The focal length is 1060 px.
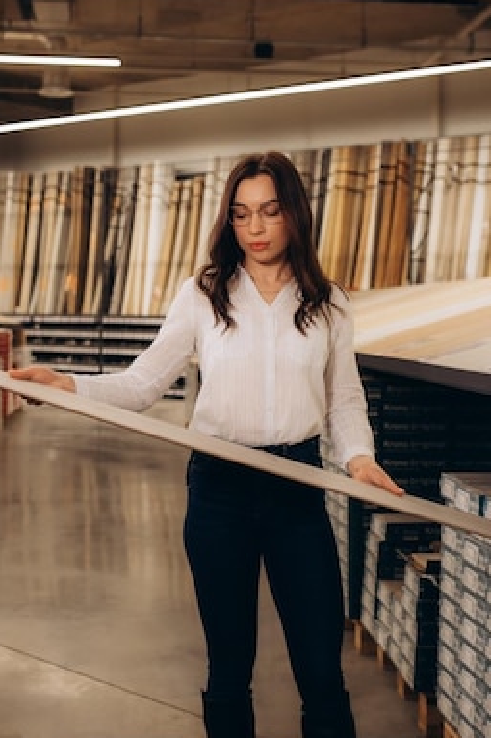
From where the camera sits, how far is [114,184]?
541 inches

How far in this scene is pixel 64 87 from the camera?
1084 cm

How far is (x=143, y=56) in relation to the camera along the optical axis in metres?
11.6

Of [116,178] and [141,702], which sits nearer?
[141,702]

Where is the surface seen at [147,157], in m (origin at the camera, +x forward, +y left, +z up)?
(13.96, 1.30, 2.80)

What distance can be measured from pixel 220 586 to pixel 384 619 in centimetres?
146

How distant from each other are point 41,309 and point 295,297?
11971 mm

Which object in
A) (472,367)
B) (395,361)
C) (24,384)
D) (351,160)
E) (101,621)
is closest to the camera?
(24,384)

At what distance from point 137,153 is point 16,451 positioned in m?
6.40

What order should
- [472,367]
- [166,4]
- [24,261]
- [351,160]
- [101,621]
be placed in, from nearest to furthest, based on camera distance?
[472,367], [101,621], [166,4], [351,160], [24,261]

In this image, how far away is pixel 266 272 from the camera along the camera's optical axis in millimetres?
2208

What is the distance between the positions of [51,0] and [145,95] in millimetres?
4866

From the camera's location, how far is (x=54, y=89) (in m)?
10.6

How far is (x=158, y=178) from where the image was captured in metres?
13.4

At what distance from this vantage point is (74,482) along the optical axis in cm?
730

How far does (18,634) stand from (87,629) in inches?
10.2

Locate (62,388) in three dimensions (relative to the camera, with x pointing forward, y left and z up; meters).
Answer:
(2.12, 0.36, -0.04)

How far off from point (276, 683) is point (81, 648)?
772mm

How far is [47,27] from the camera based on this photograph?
981 centimetres

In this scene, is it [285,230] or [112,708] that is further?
[112,708]

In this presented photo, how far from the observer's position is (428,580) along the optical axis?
3051 millimetres

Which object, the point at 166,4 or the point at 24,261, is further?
the point at 24,261

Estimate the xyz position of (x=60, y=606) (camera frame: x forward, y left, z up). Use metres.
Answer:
(4.39, 0.76, -0.97)
